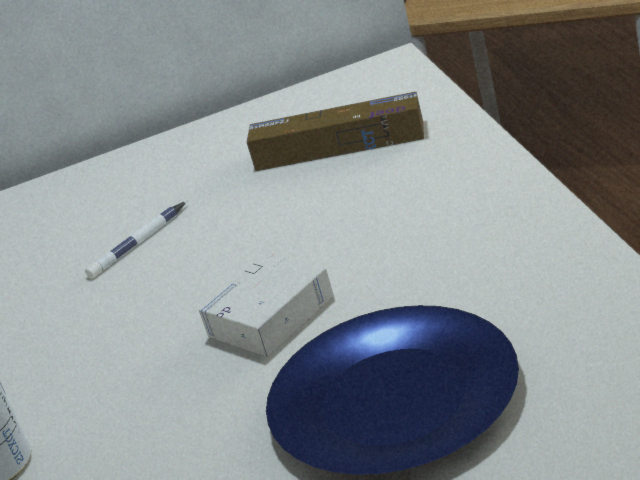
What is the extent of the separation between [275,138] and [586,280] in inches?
17.02

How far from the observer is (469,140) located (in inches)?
55.99

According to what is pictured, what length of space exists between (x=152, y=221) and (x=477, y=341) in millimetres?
449

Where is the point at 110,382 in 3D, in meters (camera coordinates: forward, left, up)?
(1.209, 0.191, -0.130)

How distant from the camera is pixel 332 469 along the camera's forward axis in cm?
101.4

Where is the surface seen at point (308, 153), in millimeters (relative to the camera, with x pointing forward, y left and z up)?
(1464, 13, 96)

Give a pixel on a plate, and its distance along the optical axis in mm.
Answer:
[392, 389], 1096 mm

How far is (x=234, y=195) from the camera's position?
4.745ft

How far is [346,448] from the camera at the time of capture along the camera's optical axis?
3.418 ft

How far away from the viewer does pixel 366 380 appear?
3.656ft

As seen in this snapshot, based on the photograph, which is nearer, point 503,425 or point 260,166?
point 503,425

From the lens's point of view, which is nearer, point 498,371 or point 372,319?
point 498,371

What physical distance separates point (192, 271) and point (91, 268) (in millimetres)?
111

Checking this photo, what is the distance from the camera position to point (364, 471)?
1.003 meters

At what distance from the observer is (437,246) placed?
4.153ft

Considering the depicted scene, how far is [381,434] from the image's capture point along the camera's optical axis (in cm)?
105.3

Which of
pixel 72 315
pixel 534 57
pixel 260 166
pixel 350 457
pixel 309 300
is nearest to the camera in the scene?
pixel 350 457

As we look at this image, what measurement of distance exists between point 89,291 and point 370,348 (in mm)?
349
